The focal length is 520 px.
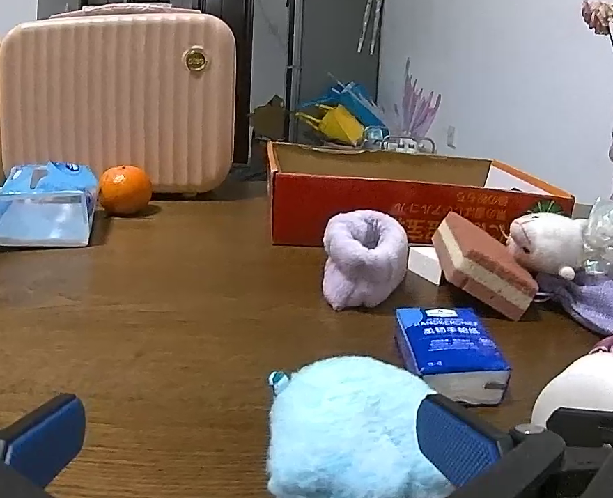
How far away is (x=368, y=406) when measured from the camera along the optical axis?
0.209m

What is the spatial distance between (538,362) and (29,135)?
0.606 m

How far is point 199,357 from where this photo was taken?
0.301m

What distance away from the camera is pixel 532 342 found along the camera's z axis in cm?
34.6

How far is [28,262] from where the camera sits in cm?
41.8

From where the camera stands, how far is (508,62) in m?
1.592

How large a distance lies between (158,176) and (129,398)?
1.379 feet

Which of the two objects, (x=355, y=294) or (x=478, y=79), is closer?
(x=355, y=294)

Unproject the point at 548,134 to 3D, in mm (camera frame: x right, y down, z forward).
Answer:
(716, -339, 1391)

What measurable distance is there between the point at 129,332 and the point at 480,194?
35.7 centimetres

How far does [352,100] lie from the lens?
2.750 m

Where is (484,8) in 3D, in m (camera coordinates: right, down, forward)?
(0.681, -0.897, 1.723)

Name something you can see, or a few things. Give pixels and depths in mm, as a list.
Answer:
- fluffy blue plush (345,433): 194 mm
- tissue pack (42,214): 437 mm
- pink case (115,98): 587 mm
- orange (124,189): 553 mm

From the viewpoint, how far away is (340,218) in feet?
1.339

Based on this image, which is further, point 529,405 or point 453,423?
point 529,405

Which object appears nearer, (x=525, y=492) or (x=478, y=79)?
(x=525, y=492)

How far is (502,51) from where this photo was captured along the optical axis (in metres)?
1.628

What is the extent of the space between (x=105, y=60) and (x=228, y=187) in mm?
250
